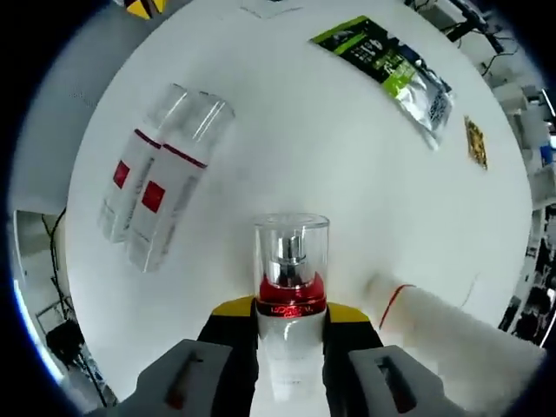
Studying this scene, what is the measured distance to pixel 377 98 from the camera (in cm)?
11.8

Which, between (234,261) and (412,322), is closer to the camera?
(412,322)

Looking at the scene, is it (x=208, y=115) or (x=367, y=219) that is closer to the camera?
(x=208, y=115)

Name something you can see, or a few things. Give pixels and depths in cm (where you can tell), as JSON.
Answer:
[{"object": "small yellow packet", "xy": [475, 142]}, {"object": "red collar", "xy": [291, 295], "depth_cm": 8.2}, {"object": "tall white bottle", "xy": [439, 326]}]

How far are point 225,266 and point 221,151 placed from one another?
80 millimetres

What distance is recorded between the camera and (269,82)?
110mm

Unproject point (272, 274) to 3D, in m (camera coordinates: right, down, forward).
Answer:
(-0.008, 0.027, 0.084)

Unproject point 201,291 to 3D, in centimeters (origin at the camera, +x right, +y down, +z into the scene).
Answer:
(-6.7, 5.6, 12.2)

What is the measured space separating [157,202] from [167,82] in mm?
116

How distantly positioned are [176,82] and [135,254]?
0.139 m

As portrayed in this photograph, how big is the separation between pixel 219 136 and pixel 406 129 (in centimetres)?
15.1

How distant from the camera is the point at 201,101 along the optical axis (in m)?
0.089

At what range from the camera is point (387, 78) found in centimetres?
11.3

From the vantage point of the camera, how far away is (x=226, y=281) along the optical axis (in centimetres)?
12.2

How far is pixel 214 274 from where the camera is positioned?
0.398ft

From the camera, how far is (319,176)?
12.1 centimetres

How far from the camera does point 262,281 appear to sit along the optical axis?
0.086 m

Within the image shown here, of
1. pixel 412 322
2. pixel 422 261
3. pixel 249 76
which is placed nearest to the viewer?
pixel 412 322
